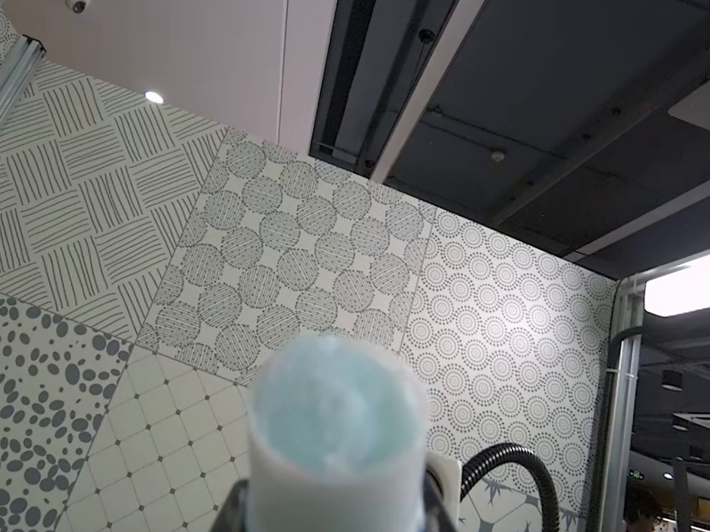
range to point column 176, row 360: 71.9 cm
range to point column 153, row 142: 78.9 cm
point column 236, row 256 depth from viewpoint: 76.7 cm
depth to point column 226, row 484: 69.7 cm
